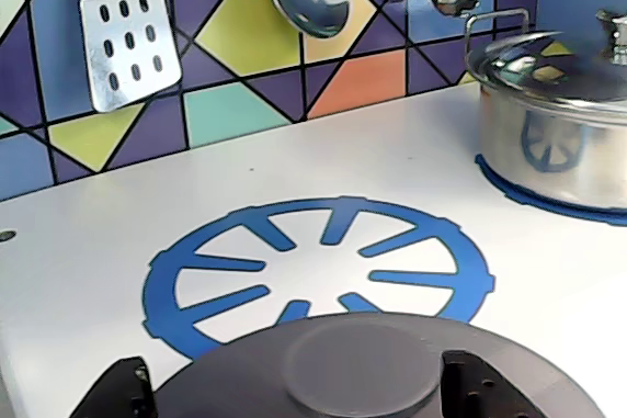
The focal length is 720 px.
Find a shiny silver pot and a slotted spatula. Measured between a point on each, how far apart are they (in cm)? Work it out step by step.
Shiny silver pot: pixel (593, 122), depth ~ 21.5 cm
Slotted spatula: pixel (123, 36), depth ~ 24.6 cm
Gap in the image plane ~ 15.9 cm
Depth gap = 24.6 - 21.5 = 3.1 cm
Distance = sqrt(gap in the image plane**2 + depth gap**2) = sqrt(15.9**2 + 3.1**2) = 16.2 cm
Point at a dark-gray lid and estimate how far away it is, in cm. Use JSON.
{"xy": [559, 410], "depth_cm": 14.6}
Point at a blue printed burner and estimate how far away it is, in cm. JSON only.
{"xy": [317, 272], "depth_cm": 20.4}
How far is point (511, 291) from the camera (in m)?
0.192
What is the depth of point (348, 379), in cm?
12.2
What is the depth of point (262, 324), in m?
0.181
